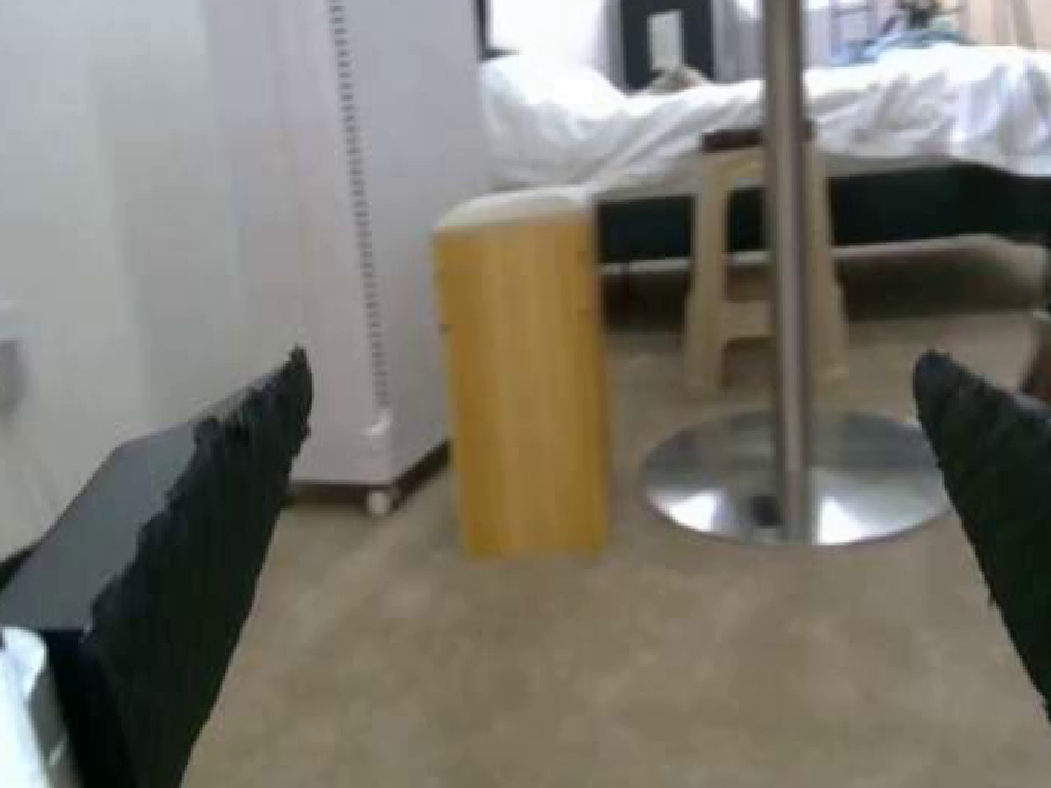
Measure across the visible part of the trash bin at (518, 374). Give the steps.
True span ≈ 23.7 cm
Edges: (449, 380), (603, 368)
Apparent span = √((603 - 449)² + (380 - 368)²) = 154 px
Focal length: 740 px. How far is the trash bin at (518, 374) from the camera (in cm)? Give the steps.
Depth = focal length × true span / apparent span = 740 × 23.7 / 154 = 113.9 cm
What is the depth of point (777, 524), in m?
1.14
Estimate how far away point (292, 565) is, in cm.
125.0
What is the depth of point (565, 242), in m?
1.08
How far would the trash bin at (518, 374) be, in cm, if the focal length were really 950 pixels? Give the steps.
Depth = focal length × true span / apparent span = 950 × 23.7 / 154 = 146.2 cm
